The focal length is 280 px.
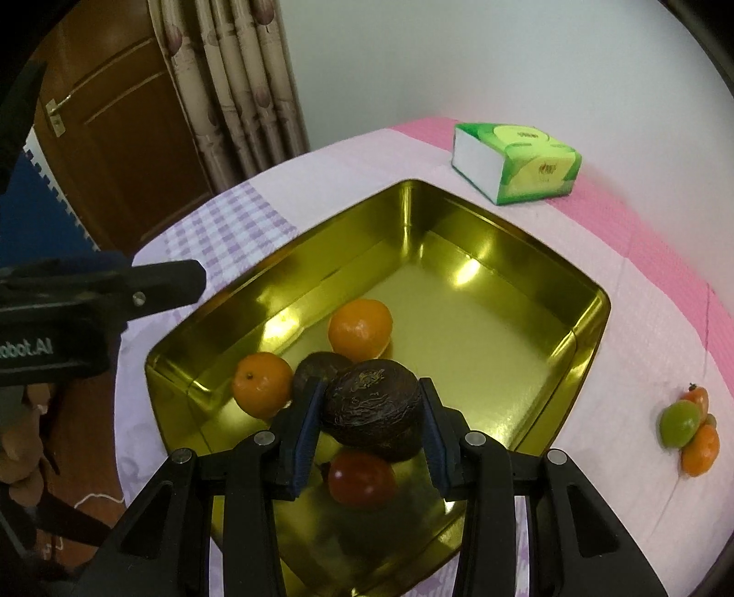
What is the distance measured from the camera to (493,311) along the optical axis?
0.593ft

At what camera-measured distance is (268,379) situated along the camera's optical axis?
0.459ft

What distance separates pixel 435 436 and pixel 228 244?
0.852 feet

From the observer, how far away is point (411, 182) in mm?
198

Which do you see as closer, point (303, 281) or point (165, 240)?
point (303, 281)

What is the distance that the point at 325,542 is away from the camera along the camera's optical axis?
0.110 m

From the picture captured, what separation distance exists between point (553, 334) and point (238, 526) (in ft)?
0.657

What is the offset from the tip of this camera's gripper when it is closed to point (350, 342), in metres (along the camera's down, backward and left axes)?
(-0.020, -0.022, 0.011)

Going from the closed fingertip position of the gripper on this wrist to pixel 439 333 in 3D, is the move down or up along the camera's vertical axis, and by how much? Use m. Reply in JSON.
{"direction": "up", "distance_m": 0.023}

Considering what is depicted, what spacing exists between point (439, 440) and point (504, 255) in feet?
0.486

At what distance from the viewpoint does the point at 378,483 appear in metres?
0.108

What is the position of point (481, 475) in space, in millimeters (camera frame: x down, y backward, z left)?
(42, -60, -29)

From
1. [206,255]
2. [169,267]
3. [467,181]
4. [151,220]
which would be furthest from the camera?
[151,220]

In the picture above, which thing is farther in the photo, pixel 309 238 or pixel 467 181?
pixel 467 181

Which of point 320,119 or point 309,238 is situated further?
point 320,119

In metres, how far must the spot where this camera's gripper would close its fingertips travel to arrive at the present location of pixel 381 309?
0.049

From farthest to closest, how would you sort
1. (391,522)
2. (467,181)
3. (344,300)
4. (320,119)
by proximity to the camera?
1. (320,119)
2. (467,181)
3. (344,300)
4. (391,522)

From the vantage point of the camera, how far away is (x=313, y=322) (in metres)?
0.189

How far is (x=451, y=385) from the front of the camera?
0.156 metres

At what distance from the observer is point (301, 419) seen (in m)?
0.087

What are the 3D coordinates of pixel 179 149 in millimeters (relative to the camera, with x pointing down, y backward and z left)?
(-629, -780, 735)

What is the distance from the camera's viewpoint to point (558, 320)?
0.167m

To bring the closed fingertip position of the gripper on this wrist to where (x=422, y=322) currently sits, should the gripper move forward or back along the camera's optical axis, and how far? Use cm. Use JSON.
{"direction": "forward", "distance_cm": 5.3}

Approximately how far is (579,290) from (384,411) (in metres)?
0.141

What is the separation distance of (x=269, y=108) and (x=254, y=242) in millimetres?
872

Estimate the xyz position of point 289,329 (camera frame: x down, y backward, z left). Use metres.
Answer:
(0.012, -0.188, 0.054)

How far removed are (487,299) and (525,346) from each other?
0.043 m
